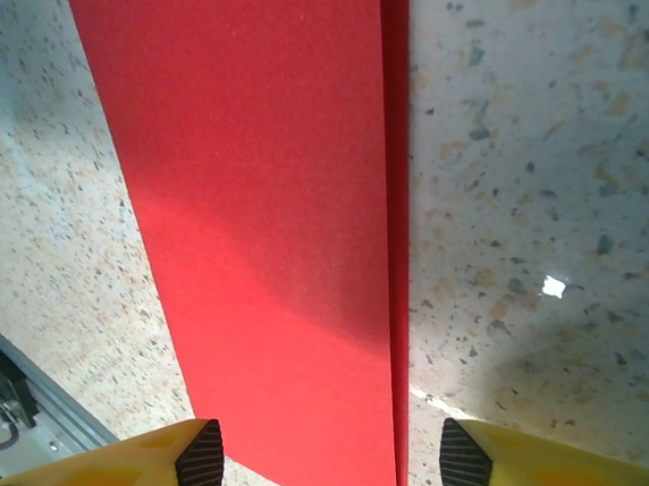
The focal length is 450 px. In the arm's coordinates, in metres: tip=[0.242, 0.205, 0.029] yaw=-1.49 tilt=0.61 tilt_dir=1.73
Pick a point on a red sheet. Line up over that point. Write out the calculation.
Red sheet: at (244, 104)
Where the gripper would land: (382, 381)
Gap right in the picture ~ -0.037 m
Gap up in the picture ~ 0.061 m
Picture right, in the arm's axes = (cos(yaw), sin(yaw)) = (cos(-1.49), sin(-1.49)) = (0.081, -0.997)
Picture up, in the arm's axes = (-sin(yaw), cos(yaw)) = (0.997, 0.081)
Move = gap right * picture right + gap up * picture up = -0.037 * (0.081, -0.997) + 0.061 * (0.997, 0.081) = (0.058, 0.042) m
Goal = tip + move = (0.242, 0.205) + (0.058, 0.042) = (0.300, 0.247) m
Distance to move = sqrt(0.058**2 + 0.042**2) = 0.072 m
Lined up before moving (within 0.02 m)? 0.072 >= 0.02, so no
